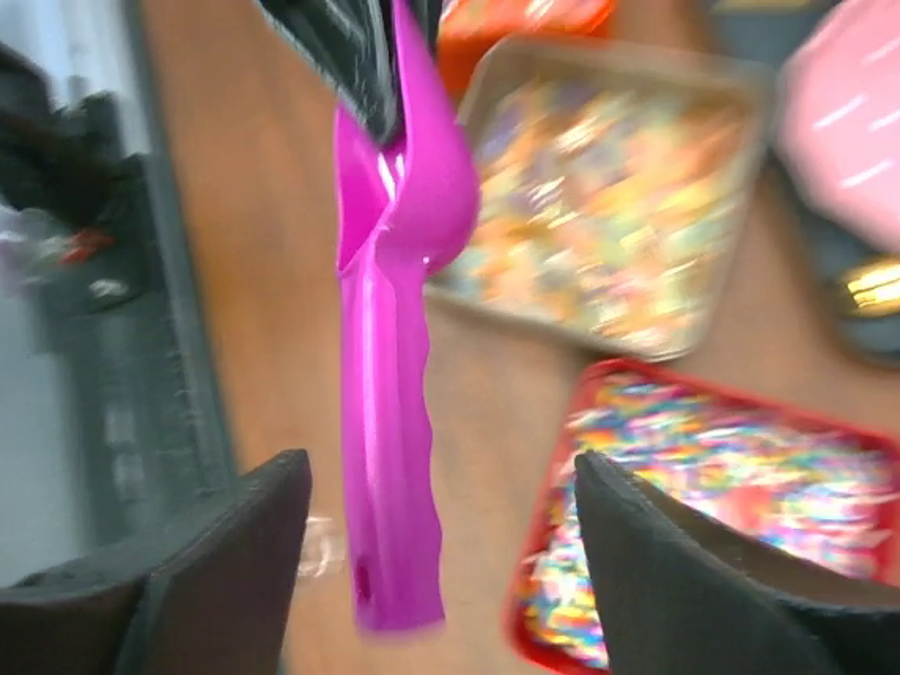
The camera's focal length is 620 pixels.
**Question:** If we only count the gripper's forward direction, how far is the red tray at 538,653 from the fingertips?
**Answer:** About 0.035 m, forward only.

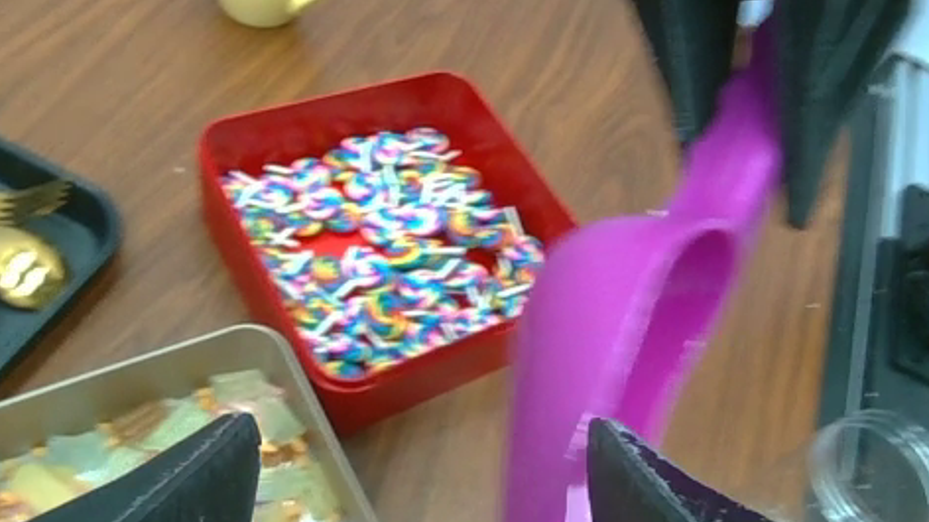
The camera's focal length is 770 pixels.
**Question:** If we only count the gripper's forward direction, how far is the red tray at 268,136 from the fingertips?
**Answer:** About 0.308 m, forward only.

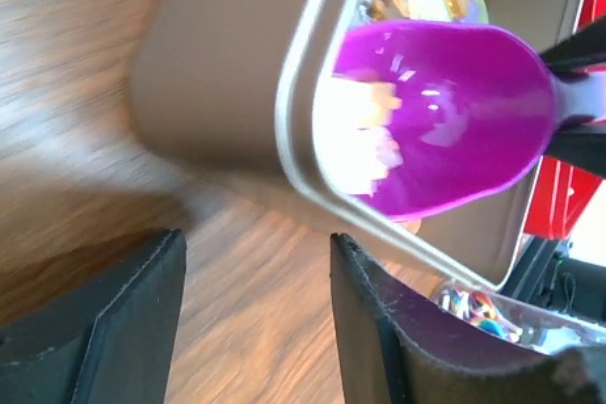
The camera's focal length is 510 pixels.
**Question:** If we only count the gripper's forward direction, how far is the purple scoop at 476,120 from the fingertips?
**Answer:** About 0.053 m, forward only.

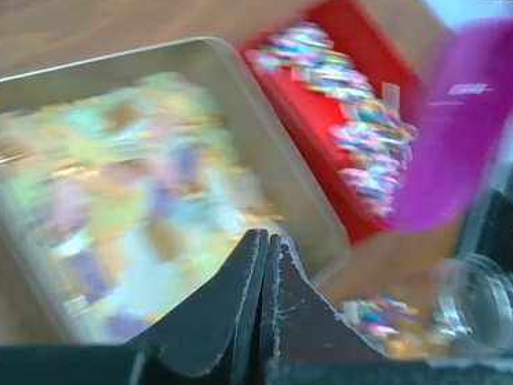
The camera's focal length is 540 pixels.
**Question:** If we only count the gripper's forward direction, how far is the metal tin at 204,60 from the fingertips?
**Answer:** About 0.230 m, forward only.

